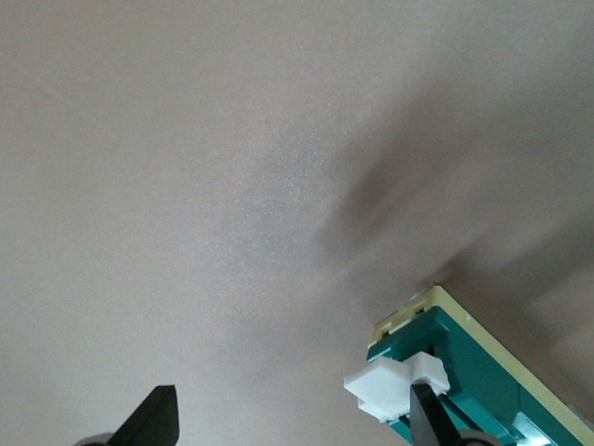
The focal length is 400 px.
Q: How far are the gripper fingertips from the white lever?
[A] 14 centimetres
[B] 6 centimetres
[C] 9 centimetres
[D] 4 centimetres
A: [D] 4 centimetres
